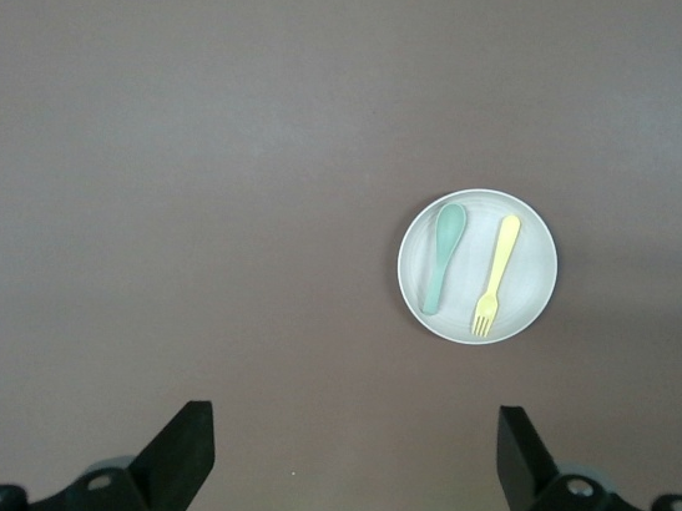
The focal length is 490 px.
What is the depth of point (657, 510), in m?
0.099
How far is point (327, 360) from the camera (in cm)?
65.7
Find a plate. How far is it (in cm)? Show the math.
Pixel: (530, 273)
Edges: (398, 267), (556, 267)
Span in pixels = 556 − 398 = 158 px
Actual span ≈ 20.3 cm
Depth = focal length × actual span / span in pixels = 490 × 20.3 / 158 = 63.0 cm
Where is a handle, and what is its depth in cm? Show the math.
Pixel: (509, 229)
Edges: (493, 292), (513, 216)
Span in pixels = √((513 − 493)² + (292 − 216)²) = 79 px
Actual span ≈ 10.0 cm
Depth = focal length × actual span / span in pixels = 490 × 10.0 / 79 = 62.0 cm
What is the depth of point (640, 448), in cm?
65.3
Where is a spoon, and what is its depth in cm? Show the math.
Pixel: (450, 223)
Edges: (427, 315), (455, 205)
Span in pixels = √((455 − 427)² + (315 − 205)²) = 114 px
Actual span ≈ 14.6 cm
Depth = focal length × actual span / span in pixels = 490 × 14.6 / 114 = 62.8 cm
